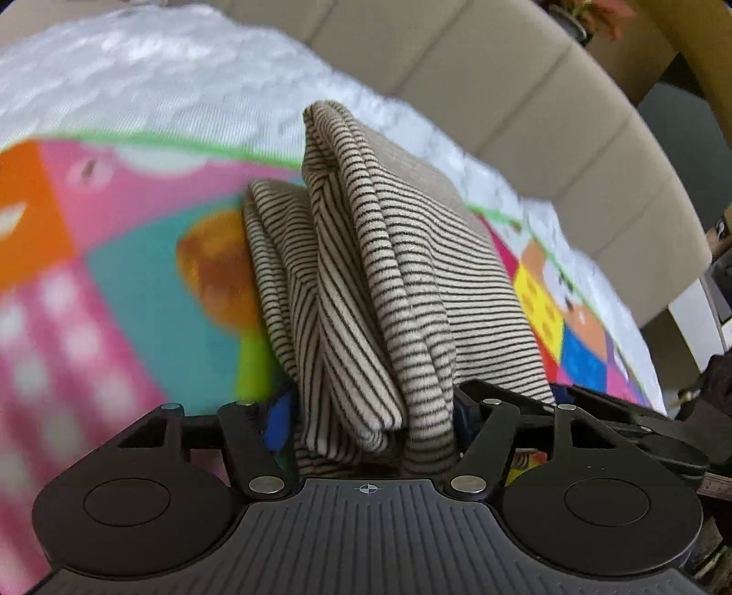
**Find the depth of the colourful play mat at x=137, y=284.**
0.132 metres.

**The point at x=447, y=398 is how far from the camera?**
0.116 metres.

**What's the depth to the point at x=100, y=417?**
0.094 metres.

**Compare the depth of the beige padded headboard at x=526, y=105 and the point at x=648, y=290. Which is farther?**
The point at x=648, y=290.

**Is the point at x=78, y=296 nearer than 0.08 metres to the camera or not? True or false?**
False.

